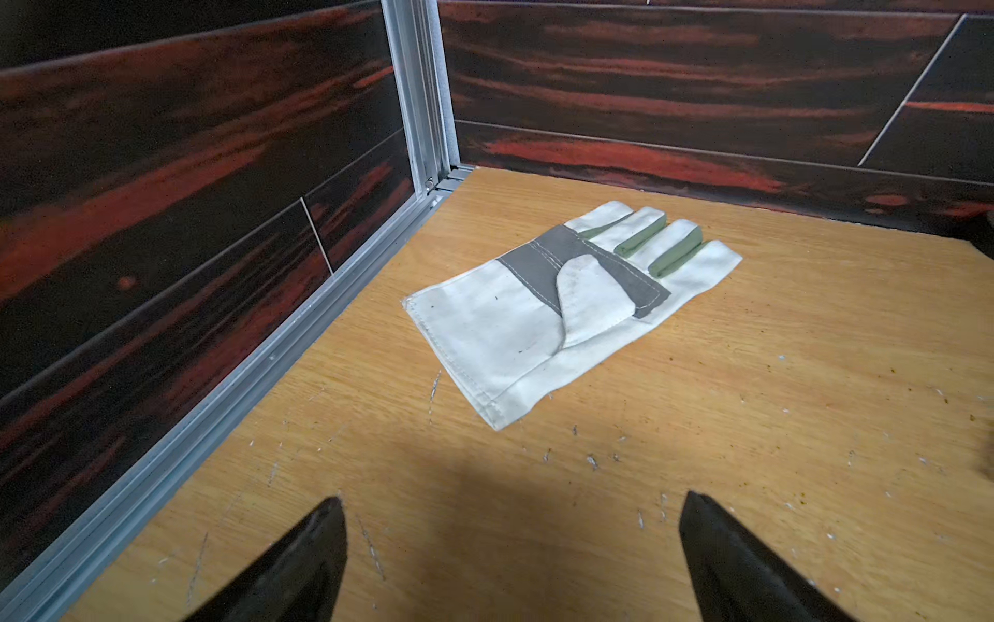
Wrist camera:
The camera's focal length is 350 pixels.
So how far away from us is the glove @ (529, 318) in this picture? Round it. 10 inches
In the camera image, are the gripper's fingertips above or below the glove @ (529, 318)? below
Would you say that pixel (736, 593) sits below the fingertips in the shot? yes
